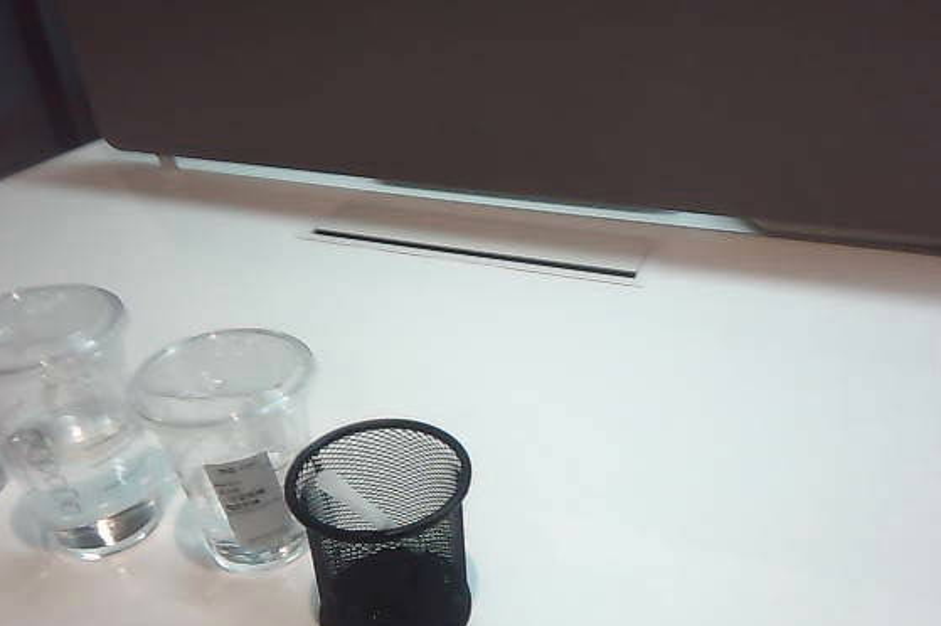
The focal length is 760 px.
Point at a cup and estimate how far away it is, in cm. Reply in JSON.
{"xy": [219, 396], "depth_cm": 38.8}
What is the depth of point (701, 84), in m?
0.751
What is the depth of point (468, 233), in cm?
86.2
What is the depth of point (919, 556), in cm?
45.1
